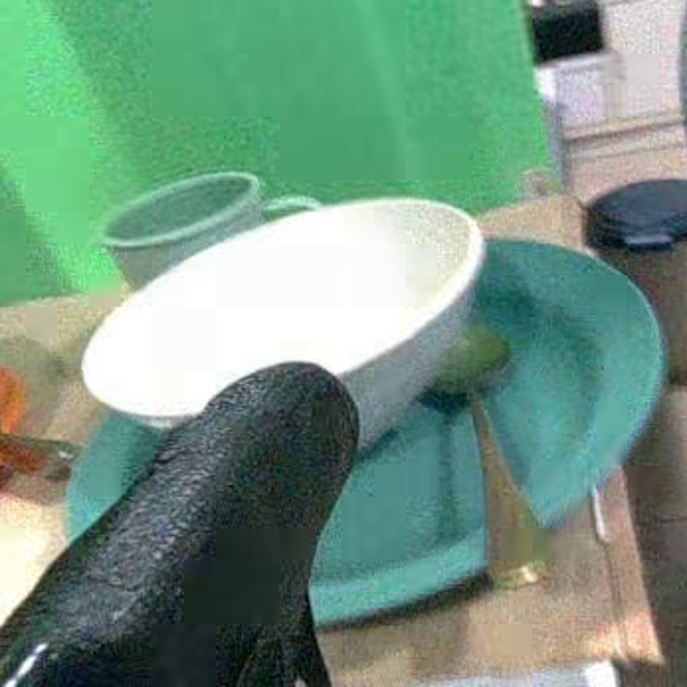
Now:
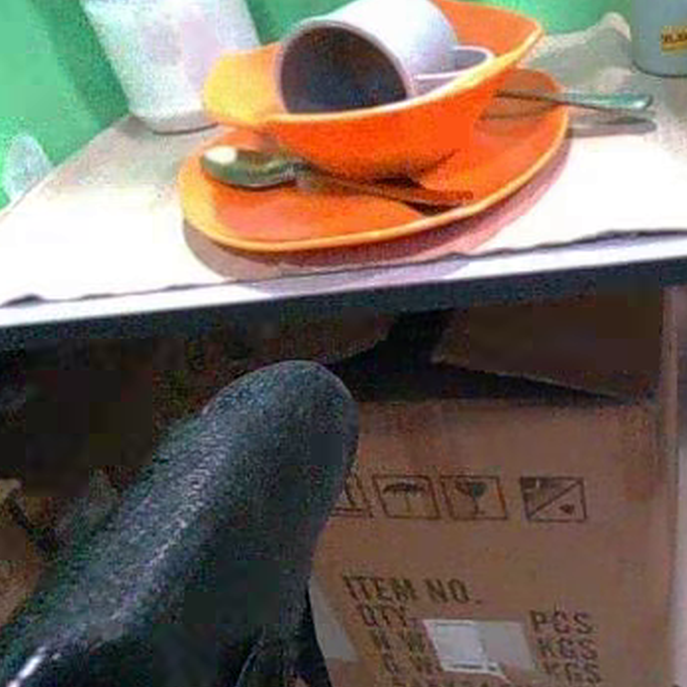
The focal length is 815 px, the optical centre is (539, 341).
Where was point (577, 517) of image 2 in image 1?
out of view
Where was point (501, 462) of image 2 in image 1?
out of view
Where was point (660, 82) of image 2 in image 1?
hidden
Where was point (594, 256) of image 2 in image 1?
out of view
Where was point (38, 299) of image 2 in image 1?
out of view
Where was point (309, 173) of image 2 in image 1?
out of view
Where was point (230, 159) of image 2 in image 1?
out of view
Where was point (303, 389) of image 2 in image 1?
on the gripper
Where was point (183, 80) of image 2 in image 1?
out of view
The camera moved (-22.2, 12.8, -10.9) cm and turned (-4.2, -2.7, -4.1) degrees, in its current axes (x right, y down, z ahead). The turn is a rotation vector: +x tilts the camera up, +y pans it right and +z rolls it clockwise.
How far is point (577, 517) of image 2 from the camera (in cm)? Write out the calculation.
Match in image 1: out of view, so can't triangulate
Estimated depth: about 62.8 cm
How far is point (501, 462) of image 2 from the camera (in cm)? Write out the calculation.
Match in image 1: out of view, so can't triangulate
Estimated depth: about 60.2 cm
